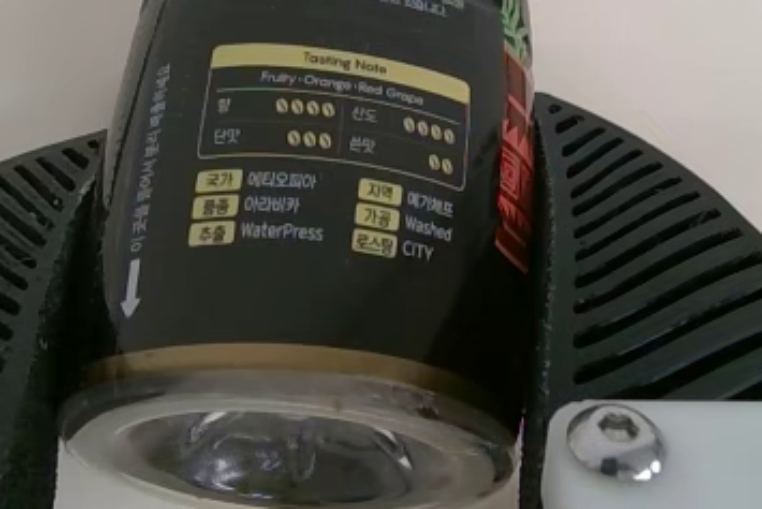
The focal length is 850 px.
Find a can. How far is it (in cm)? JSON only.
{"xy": [312, 235], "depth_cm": 9.0}
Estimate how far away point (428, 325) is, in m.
0.090
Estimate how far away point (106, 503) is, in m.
0.163
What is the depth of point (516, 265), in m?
0.100
